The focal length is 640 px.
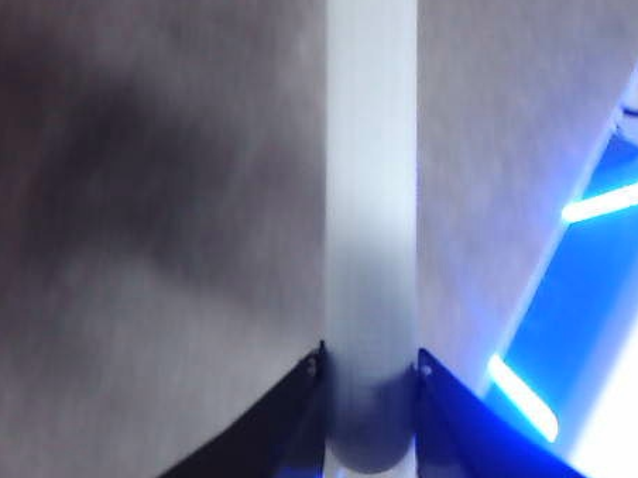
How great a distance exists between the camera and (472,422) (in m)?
0.096

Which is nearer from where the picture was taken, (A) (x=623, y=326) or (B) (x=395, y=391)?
(B) (x=395, y=391)

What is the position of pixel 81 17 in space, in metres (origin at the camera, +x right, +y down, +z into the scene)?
(-0.080, -0.075, 0.226)

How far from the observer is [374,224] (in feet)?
0.365

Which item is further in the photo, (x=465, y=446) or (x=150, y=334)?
(x=150, y=334)

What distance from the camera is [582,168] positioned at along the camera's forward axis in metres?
0.229

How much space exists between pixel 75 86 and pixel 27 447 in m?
0.123

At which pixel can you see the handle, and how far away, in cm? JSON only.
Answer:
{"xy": [371, 185], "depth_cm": 11.1}

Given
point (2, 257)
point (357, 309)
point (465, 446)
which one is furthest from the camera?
point (2, 257)

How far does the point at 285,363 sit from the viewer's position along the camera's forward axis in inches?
8.95

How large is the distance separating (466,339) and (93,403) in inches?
5.16

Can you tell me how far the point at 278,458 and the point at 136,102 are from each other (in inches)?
6.56

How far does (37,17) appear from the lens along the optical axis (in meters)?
0.225

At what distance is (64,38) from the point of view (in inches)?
8.88

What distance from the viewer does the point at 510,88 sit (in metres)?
0.229

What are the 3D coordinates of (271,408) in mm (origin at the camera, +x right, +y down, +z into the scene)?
(-8, 27, 104)

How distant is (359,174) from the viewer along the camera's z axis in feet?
0.364

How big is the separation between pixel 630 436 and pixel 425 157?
0.130 meters
